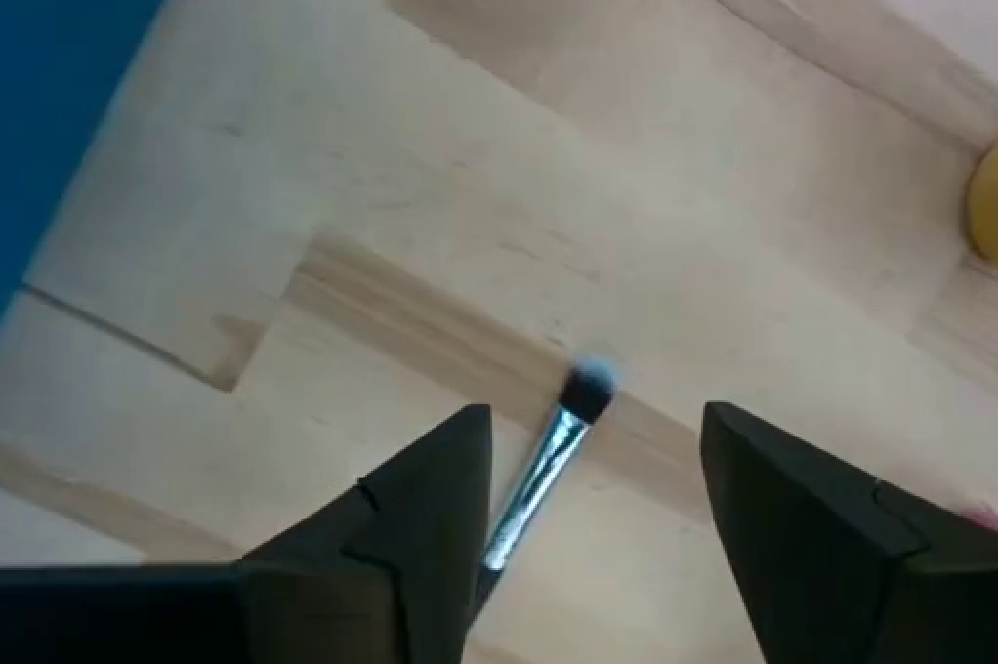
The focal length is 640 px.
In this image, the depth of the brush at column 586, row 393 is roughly 15 cm.
